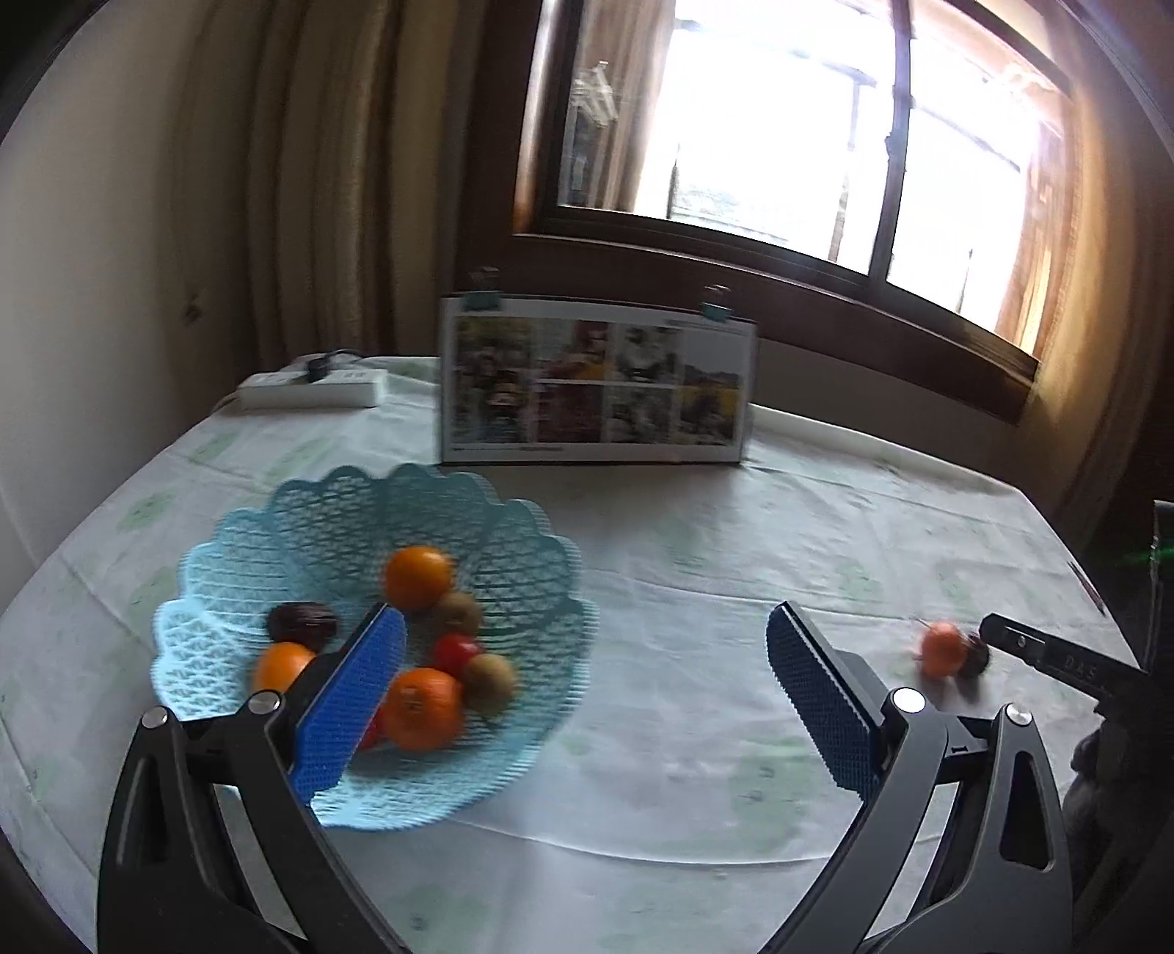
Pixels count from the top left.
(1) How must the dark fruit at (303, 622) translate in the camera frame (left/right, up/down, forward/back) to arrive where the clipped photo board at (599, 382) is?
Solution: Right 15cm, then up 15cm, then forward 20cm.
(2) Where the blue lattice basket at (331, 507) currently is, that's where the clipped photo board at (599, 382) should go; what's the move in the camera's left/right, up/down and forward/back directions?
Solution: Left 17cm, then down 10cm, then back 13cm.
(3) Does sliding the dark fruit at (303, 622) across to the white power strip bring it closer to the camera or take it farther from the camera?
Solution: Farther.
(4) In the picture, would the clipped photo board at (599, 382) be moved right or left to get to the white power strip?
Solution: Left.
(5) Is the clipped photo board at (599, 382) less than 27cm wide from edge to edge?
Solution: Yep.
